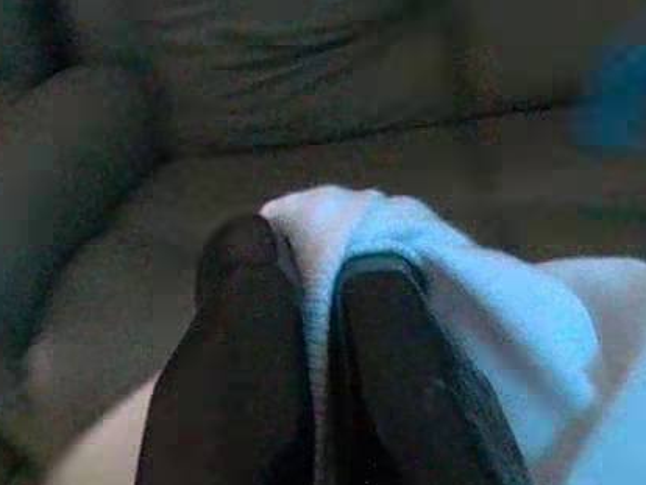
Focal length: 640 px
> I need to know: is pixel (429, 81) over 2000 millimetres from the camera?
no
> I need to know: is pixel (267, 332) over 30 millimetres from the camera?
yes
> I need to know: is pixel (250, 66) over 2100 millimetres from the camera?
no
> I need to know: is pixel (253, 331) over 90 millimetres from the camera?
no
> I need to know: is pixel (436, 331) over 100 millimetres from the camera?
no
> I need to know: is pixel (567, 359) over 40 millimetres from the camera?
yes
